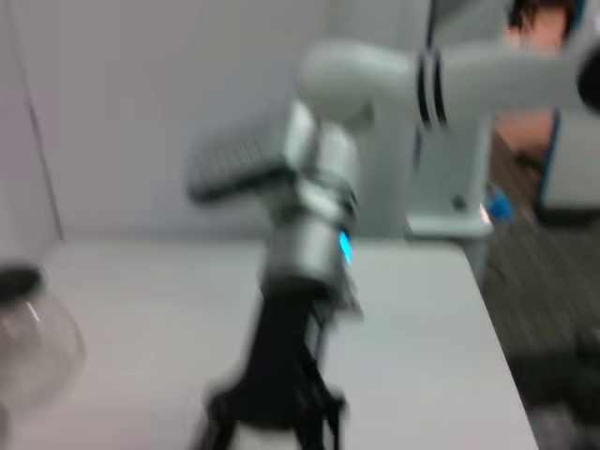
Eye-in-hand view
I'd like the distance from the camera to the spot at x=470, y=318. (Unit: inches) 26.4 inches
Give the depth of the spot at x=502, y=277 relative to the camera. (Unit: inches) 79.6 inches
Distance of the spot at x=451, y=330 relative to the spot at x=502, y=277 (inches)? 58.3 inches
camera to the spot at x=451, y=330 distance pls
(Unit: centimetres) 65.1 centimetres
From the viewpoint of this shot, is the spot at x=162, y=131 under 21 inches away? No
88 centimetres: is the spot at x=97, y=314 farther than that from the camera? No
